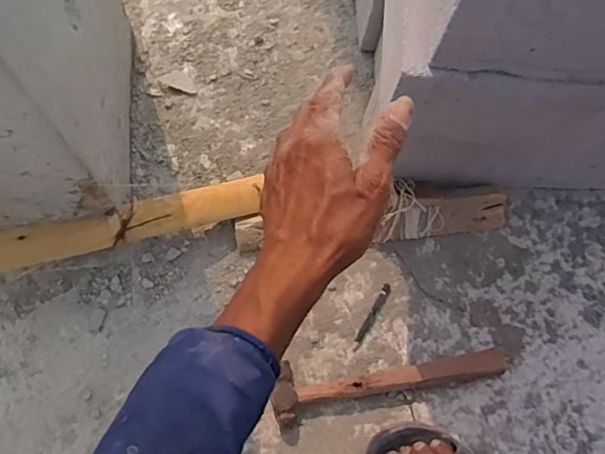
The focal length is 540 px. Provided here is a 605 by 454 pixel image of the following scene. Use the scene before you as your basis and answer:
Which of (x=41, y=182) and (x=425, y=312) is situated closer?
(x=41, y=182)

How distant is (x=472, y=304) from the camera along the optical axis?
2.296 ft

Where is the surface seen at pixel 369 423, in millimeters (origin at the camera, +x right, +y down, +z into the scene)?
(80, 236, 649)

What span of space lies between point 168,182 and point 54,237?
0.17 m

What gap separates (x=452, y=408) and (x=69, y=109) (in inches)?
21.12

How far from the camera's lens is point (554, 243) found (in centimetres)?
73.2

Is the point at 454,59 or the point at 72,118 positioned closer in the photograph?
the point at 454,59

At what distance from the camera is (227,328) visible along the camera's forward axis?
28.5cm

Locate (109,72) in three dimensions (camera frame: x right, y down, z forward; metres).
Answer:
(-0.223, -0.179, 0.619)

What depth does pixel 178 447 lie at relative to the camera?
0.826ft

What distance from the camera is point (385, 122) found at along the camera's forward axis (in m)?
0.34

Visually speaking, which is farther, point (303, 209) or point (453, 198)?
point (453, 198)

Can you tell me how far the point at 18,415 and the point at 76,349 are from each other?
0.10 m

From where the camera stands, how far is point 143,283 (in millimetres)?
670

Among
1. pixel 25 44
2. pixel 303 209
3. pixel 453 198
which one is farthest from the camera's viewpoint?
pixel 453 198

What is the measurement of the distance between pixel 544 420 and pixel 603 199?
1.046ft

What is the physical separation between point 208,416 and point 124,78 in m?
0.55

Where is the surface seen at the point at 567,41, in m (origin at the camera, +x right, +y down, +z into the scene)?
(0.194, -0.136, 0.399)

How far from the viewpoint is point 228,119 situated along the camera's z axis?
754 millimetres

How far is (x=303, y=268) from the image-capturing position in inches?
12.02

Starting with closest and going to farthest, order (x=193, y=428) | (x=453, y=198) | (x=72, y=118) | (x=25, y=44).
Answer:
(x=193, y=428)
(x=25, y=44)
(x=72, y=118)
(x=453, y=198)

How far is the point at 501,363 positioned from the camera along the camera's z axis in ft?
2.14

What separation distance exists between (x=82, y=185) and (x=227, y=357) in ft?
1.15
